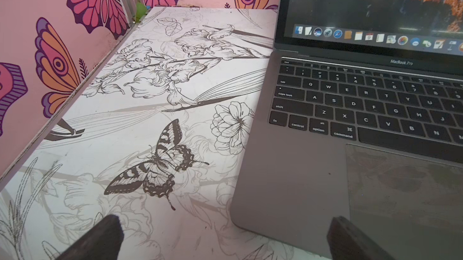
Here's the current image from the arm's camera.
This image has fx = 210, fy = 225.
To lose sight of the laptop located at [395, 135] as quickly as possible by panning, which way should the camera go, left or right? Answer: left
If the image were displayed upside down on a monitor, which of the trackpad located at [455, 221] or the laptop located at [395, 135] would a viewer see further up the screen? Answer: the trackpad
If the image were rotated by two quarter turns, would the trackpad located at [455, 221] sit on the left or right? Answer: left
